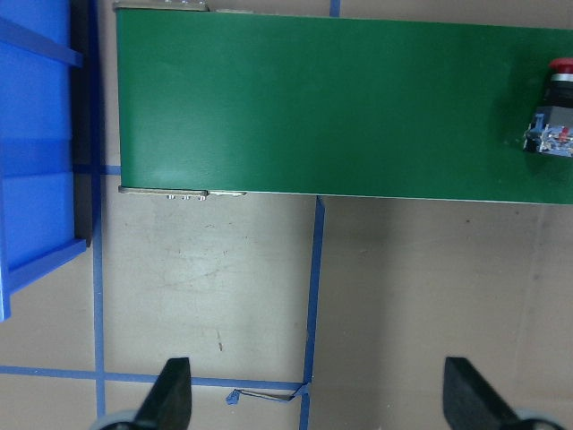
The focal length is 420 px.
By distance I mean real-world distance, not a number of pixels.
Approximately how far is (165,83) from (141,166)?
2.93 inches

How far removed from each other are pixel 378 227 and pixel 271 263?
12.3 cm

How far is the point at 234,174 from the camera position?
368 mm

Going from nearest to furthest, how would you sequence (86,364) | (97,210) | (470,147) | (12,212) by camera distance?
1. (12,212)
2. (470,147)
3. (97,210)
4. (86,364)

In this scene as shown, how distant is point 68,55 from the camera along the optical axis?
0.386m

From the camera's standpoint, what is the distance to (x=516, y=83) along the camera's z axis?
14.17 inches

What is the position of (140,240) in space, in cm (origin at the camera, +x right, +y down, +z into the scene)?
(-16.2, 2.6, 45.2)

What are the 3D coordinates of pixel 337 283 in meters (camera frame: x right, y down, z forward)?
(0.055, 0.074, 0.461)

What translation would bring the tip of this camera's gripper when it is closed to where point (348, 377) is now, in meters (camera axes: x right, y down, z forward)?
(0.057, 0.129, 0.320)

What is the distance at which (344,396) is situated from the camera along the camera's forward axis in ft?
1.591

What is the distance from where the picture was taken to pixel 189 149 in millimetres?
365

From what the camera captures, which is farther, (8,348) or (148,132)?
(8,348)

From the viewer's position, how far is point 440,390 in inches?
19.05

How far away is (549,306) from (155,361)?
0.451 metres

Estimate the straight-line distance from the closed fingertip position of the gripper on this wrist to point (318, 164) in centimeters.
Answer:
23.2

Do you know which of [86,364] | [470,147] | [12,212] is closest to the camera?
[12,212]

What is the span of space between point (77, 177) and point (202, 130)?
6.68 inches

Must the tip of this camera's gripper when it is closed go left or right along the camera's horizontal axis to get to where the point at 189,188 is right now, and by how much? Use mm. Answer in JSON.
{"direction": "left", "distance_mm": 101}

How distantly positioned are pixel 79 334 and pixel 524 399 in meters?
0.521

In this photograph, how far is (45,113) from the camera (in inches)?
14.66

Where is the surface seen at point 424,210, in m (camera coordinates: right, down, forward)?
(0.146, -0.007, 0.446)

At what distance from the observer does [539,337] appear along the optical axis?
47.3cm

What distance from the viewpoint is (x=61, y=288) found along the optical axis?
0.461 metres

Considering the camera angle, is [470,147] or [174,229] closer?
[470,147]

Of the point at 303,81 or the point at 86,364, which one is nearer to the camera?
the point at 303,81

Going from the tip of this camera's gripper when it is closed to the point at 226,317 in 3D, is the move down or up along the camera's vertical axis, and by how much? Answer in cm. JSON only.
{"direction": "down", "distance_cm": 5.6}

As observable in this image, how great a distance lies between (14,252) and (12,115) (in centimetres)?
11.1
